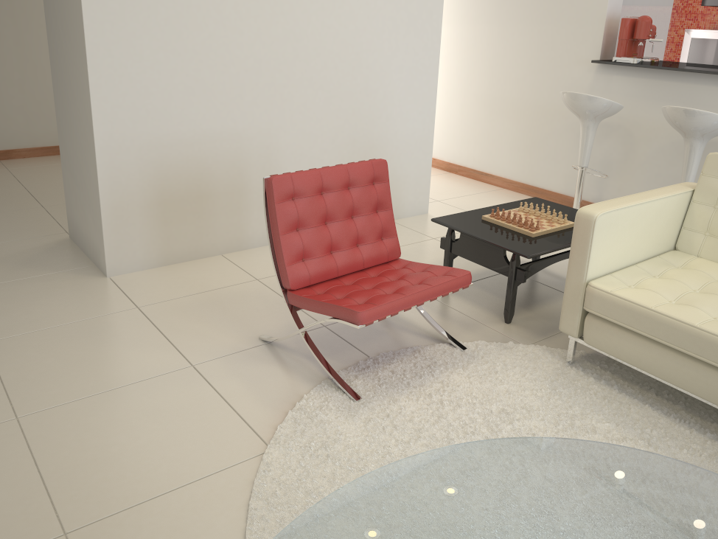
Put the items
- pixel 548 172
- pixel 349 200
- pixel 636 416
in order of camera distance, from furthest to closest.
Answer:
pixel 548 172 > pixel 349 200 > pixel 636 416

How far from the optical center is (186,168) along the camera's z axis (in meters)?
3.82

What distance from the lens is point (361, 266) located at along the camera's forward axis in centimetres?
310

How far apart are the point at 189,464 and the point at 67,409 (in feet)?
2.04

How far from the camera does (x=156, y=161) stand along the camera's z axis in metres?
3.69

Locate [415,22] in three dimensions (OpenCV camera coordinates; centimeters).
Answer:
(40, -173, 447)

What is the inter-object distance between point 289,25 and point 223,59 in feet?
1.59

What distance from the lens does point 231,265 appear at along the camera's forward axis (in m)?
3.99

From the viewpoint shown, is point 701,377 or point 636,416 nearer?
point 701,377

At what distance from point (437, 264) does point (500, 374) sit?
1.34 m

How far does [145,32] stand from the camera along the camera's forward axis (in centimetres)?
342

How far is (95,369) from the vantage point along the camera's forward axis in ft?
9.30

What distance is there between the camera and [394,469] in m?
1.69

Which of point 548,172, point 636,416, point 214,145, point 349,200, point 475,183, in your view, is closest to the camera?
point 636,416

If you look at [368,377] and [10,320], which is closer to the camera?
[368,377]

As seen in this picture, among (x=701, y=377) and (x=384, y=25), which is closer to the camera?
(x=701, y=377)

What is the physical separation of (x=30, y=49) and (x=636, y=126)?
5.47 meters

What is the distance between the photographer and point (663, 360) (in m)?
2.59

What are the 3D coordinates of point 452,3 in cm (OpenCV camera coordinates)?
(89, -251, 602)

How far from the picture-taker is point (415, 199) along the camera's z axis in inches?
198

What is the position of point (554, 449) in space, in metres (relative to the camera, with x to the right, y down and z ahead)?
(0.53, 0.48, 1.79)

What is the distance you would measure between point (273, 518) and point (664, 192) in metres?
2.28

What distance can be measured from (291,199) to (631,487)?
1.76 metres
